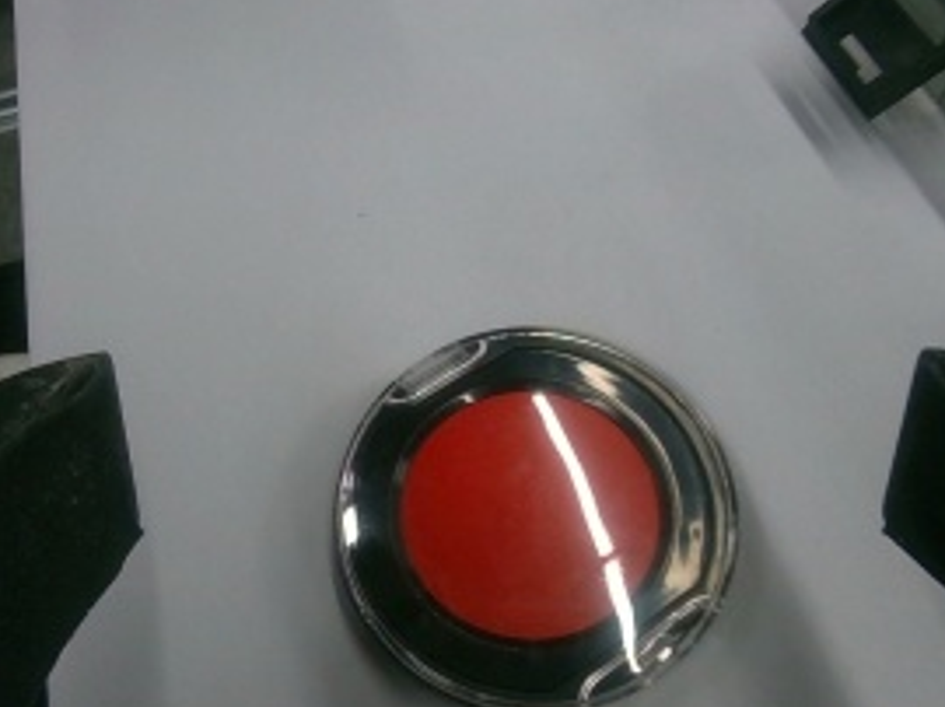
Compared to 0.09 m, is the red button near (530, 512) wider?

Nope

